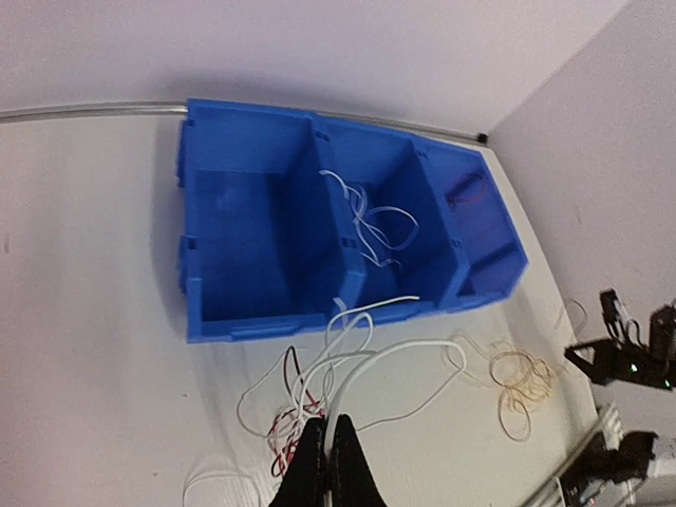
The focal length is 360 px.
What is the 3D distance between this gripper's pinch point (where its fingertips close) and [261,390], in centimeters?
29.0

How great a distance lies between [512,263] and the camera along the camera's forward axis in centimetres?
47.6

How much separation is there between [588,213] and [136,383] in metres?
0.84

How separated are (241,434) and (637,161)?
0.82 m

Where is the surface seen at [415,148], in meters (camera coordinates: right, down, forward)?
(0.114, -0.129, 0.448)

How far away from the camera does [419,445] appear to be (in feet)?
1.33

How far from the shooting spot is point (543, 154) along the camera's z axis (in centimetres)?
70.7

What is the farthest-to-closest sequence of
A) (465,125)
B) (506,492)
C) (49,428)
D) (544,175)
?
(465,125) > (544,175) > (506,492) > (49,428)

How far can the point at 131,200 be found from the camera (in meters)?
0.38

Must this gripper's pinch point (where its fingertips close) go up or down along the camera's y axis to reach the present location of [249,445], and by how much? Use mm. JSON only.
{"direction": "down", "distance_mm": 149}

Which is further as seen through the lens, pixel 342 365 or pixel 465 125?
pixel 465 125

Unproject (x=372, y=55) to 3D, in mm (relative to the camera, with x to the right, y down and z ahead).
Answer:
(73, -314, 529)

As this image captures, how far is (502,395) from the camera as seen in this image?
505 mm

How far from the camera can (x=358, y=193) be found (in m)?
0.50

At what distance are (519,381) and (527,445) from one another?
0.379 ft

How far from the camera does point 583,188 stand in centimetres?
63.6

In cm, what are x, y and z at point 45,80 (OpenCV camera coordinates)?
(-38.5, -22.8, 35.0)

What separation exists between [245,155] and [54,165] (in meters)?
0.25

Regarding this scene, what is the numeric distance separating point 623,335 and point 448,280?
0.32 m

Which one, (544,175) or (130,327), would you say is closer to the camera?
(130,327)

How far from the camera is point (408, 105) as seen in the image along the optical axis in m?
0.67

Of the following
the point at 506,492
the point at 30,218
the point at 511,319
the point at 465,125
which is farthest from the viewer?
the point at 465,125

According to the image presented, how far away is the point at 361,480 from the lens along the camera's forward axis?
6.3 centimetres

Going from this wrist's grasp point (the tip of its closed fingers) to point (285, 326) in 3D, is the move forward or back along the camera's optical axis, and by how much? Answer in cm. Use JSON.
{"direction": "forward", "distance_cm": 25.2}

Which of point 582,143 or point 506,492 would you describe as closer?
point 506,492

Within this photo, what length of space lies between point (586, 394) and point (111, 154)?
99.6 centimetres

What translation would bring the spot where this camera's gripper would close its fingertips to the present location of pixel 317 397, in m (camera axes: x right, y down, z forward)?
(-0.011, 0.116, 0.288)
